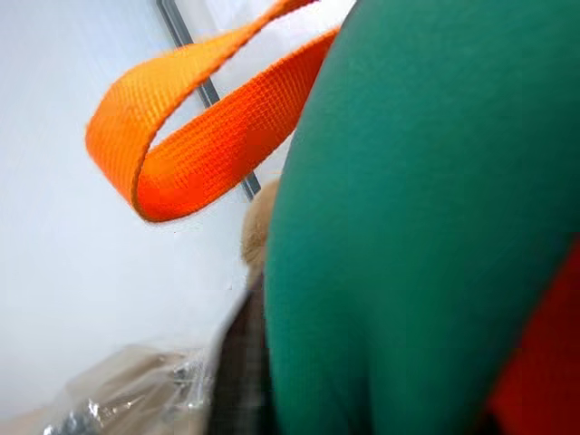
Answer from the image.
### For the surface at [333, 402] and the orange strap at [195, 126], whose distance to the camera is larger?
orange strap at [195, 126]

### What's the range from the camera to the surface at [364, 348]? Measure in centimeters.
5.8

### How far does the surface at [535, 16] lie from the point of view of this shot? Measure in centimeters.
5.4

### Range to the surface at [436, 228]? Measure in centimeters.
6.0

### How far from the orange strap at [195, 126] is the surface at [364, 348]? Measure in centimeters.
6.3

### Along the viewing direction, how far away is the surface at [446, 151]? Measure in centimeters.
5.9

